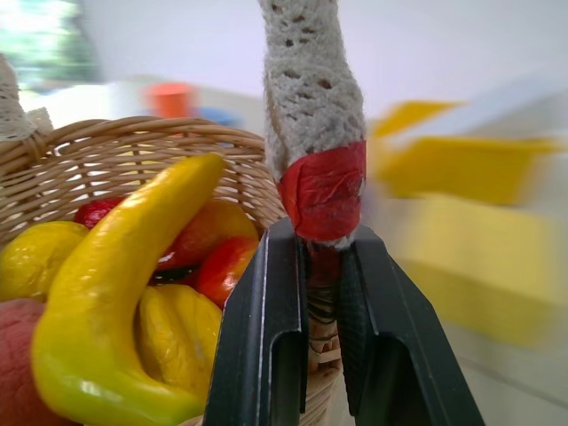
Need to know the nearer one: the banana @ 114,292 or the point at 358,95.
point at 358,95
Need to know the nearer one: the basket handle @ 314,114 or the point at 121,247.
basket handle @ 314,114
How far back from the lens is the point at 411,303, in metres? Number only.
0.063
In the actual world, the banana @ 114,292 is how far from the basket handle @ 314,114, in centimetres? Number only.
11.8
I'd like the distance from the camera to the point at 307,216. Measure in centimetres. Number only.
6.8
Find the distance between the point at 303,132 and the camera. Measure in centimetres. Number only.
6.4
